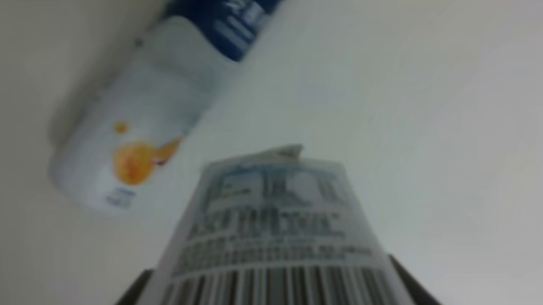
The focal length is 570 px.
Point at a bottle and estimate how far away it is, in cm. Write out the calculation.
Pixel: (136, 123)
Endpoints: (147, 34), (221, 85)
Apparent span = √((221 − 147)² + (85 − 34)²) = 90 px
True span ≈ 4.4 cm
Distance from the camera = focal length × true span / apparent span = 570 × 4.4 / 90 = 27.9 cm
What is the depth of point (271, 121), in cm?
33.8
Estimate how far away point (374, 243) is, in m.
0.327
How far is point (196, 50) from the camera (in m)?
0.284
